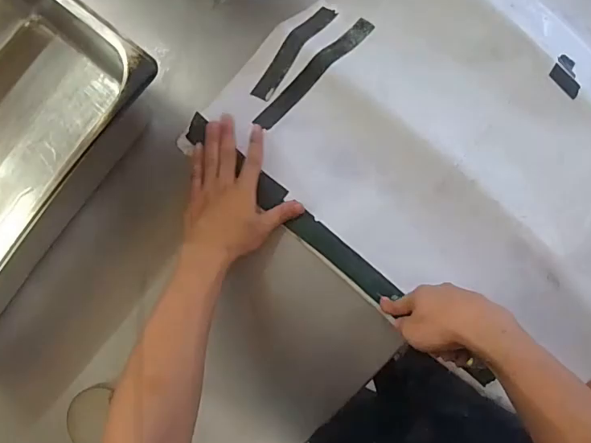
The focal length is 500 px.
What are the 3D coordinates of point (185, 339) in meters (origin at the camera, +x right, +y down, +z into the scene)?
(-0.092, 0.100, 0.404)

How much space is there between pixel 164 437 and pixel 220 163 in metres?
0.306

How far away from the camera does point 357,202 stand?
561 millimetres

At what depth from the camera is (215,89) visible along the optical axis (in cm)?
59.3

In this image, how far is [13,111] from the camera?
1.930 feet

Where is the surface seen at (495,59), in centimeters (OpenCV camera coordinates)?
(24.2, -19.4, 54.1)

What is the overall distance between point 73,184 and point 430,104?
16.60 inches

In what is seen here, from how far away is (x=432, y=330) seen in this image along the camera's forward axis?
429mm

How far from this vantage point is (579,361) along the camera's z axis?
52.3 cm

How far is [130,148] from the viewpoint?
21.86 inches

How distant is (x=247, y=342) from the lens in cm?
56.9

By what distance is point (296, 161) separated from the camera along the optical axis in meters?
0.577

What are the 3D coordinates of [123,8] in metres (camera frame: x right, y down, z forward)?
(-0.229, -0.291, 0.600)

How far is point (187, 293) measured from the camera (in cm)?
43.6
